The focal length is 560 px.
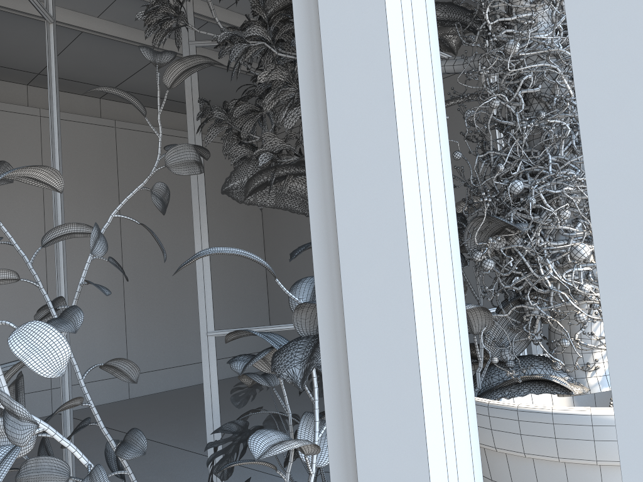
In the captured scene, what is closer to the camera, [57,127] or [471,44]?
[471,44]

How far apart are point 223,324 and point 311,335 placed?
806 centimetres

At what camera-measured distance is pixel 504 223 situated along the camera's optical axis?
0.96 m

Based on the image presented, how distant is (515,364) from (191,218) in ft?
25.8

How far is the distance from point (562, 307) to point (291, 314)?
810cm

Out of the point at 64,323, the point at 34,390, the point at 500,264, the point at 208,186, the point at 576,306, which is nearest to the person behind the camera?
the point at 576,306

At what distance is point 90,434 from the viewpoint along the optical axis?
563 centimetres

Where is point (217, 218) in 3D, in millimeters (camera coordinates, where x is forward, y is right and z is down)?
(8879, -1657, -355)

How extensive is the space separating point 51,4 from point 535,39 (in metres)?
1.63

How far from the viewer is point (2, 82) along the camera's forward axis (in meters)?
7.31

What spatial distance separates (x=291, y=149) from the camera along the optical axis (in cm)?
153

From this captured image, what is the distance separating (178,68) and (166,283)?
23.6 ft

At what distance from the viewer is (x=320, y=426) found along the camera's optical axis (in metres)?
1.01

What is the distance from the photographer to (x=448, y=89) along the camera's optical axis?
22.7ft

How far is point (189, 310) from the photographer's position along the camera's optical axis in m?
8.34

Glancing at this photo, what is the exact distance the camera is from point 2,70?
7.01 metres

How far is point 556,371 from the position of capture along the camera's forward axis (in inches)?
40.0

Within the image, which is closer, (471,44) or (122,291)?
(471,44)

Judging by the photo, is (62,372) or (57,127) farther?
(57,127)

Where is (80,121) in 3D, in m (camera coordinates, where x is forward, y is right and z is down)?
(7.51, -3.25, -1.61)

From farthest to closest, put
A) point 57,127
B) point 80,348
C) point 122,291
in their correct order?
1. point 122,291
2. point 80,348
3. point 57,127

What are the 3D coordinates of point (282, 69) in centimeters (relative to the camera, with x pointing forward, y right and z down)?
(147, -10, -45)

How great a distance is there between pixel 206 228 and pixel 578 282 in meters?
1.44
